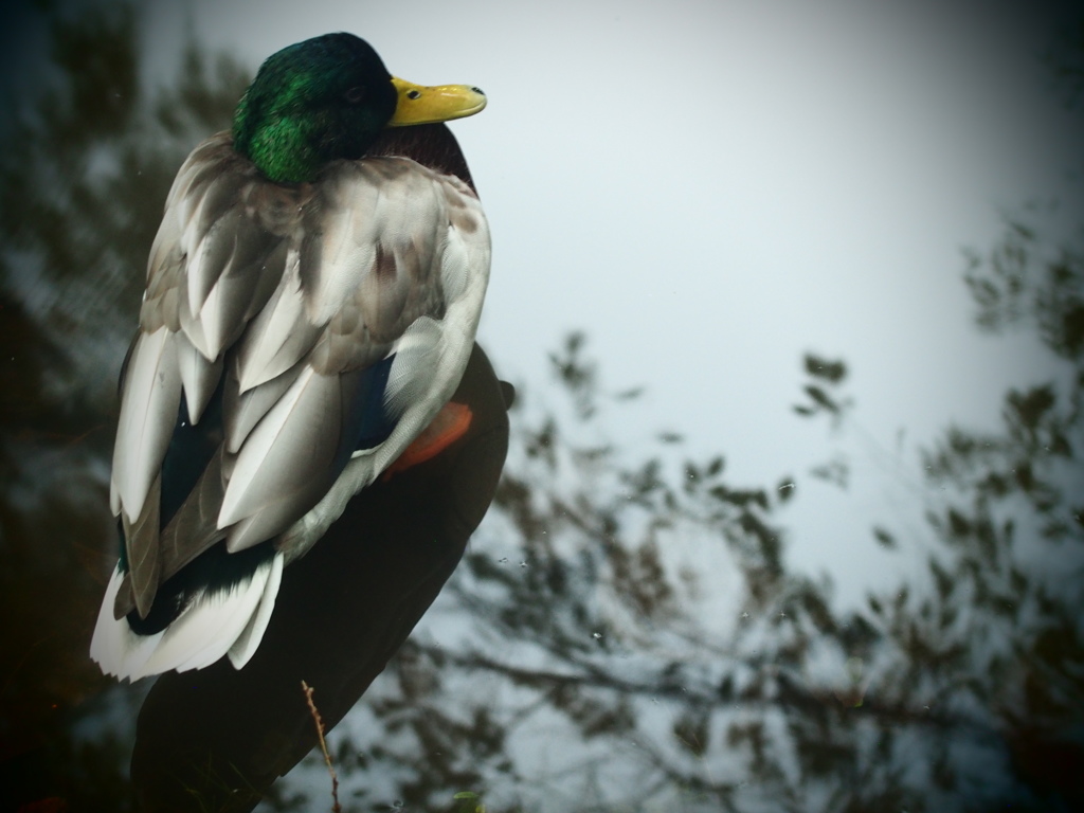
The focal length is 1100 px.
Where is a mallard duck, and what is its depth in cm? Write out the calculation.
Location: (282, 350)
Endpoints: (156, 671), (386, 73)
Size in the image = sqrt((386 - 156)^2 + (671 - 73)^2) = 641 px
Real size ≈ 38.0 cm
Distance = focal length * real size / size in the image = 1100 * 38.0 / 641 = 65.2 cm
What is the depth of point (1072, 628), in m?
0.733
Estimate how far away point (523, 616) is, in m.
0.730
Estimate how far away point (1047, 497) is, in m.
0.792
